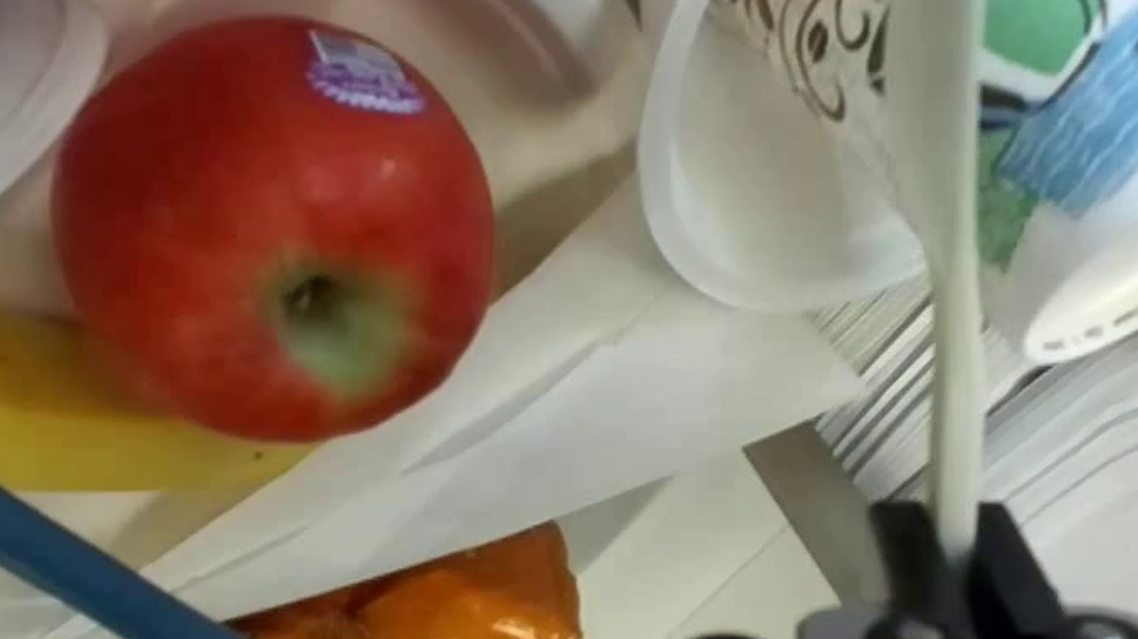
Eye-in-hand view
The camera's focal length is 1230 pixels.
To grasp the apple at <271, 190>, what opening width is needed?
=> 2.8 inches
i need the depth for the apple at <271, 190>
=> 7.6 inches
